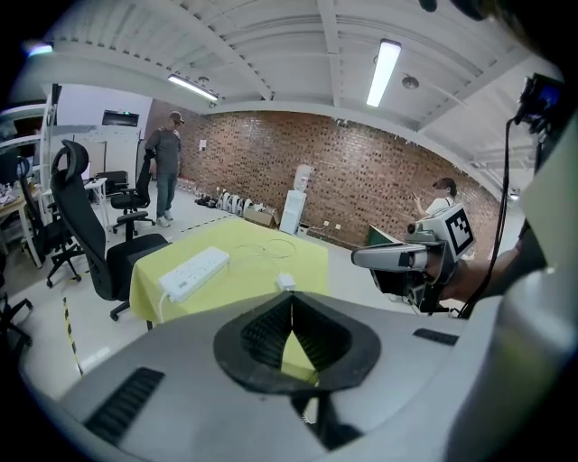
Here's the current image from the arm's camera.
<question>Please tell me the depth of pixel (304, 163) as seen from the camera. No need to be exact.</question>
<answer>254 centimeters</answer>
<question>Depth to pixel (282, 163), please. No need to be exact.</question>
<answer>267 centimeters</answer>
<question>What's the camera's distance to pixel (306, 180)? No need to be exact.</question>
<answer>241 centimeters</answer>
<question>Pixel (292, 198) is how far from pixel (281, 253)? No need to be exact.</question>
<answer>200 centimeters</answer>
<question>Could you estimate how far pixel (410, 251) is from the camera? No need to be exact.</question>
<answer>14 centimeters</answer>
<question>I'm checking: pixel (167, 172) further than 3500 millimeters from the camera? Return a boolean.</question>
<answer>false</answer>
